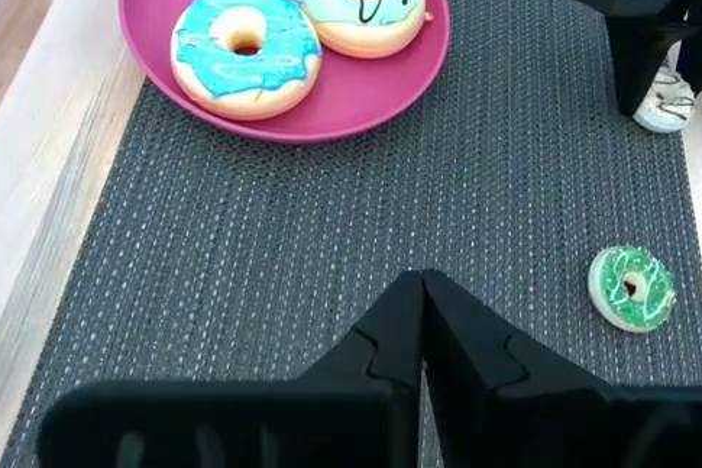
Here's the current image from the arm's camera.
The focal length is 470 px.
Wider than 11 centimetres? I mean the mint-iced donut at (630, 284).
no
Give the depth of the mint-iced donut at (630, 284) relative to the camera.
around 26.9 centimetres
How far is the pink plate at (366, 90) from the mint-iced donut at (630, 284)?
around 19.3 centimetres
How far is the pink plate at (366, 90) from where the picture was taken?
around 28.8 centimetres
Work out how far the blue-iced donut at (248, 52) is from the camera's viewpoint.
around 27.8 centimetres
